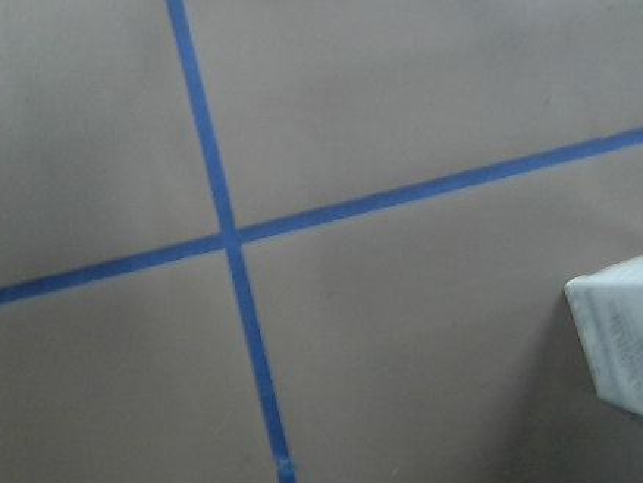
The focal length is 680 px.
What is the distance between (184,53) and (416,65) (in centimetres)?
14.1

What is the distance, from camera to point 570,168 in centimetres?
40.8

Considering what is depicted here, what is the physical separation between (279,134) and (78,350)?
172 mm

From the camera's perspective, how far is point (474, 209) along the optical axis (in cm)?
40.7

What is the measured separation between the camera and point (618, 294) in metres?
0.34

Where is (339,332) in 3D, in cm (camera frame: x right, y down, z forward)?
(1.1, 5.3, 40.4)

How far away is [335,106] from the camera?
410 millimetres

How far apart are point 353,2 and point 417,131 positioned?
0.09m

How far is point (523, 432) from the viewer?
0.40m

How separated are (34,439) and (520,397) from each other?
0.927ft

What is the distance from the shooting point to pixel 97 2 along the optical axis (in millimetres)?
413

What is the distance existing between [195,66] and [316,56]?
0.07 meters

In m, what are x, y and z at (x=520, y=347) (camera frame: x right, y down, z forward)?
(0.118, 0.062, 0.403)

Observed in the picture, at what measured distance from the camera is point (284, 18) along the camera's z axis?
41.2 cm

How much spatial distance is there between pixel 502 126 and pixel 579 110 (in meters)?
0.05

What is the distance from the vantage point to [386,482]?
0.40 meters

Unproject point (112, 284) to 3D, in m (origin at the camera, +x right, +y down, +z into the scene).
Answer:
(-0.123, 0.025, 0.406)

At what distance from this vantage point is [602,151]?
40.8cm
